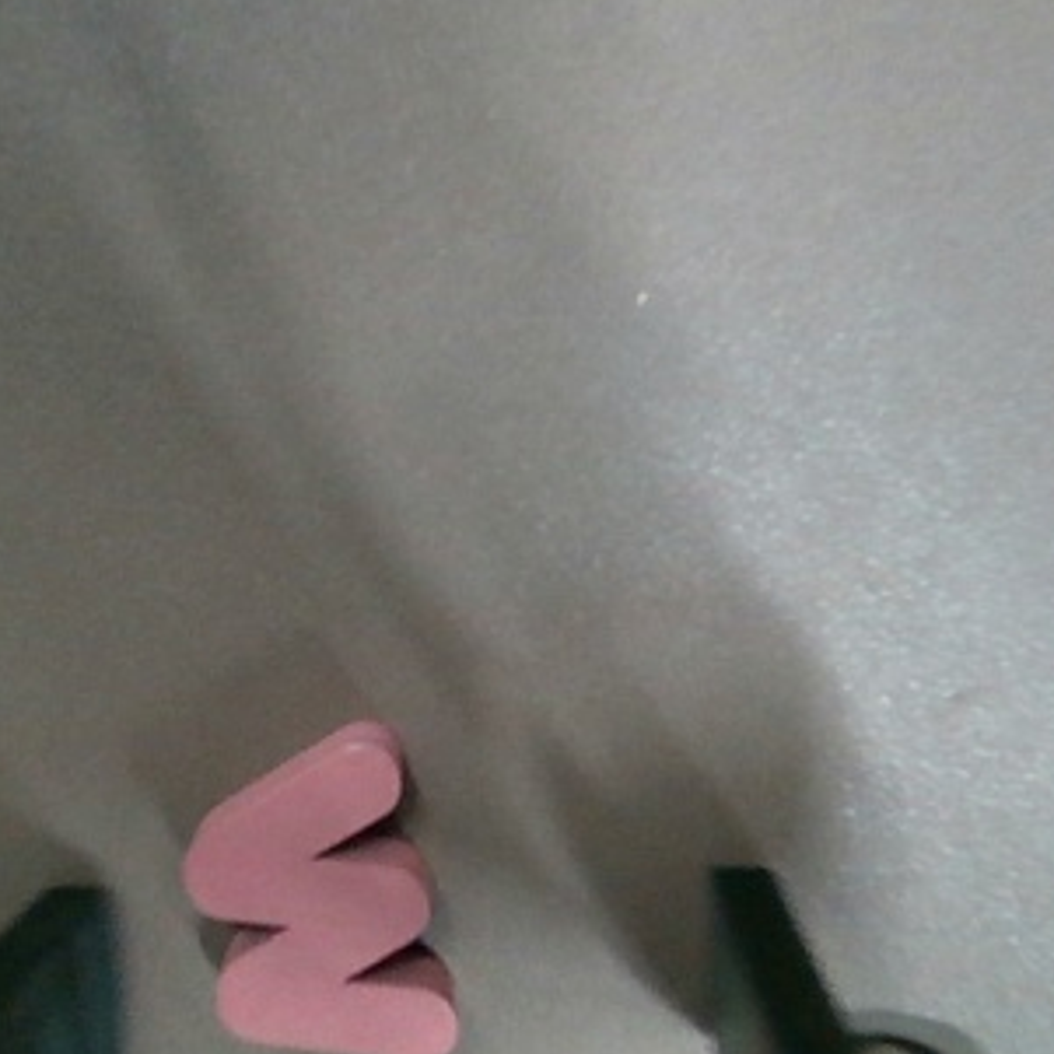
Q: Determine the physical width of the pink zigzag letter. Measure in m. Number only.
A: 0.020
